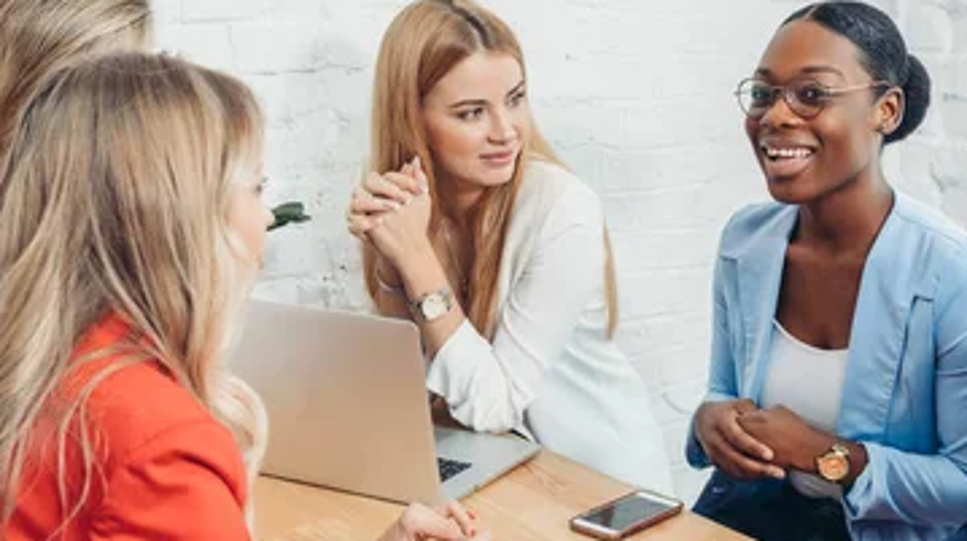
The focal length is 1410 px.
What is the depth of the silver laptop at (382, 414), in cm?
163.5
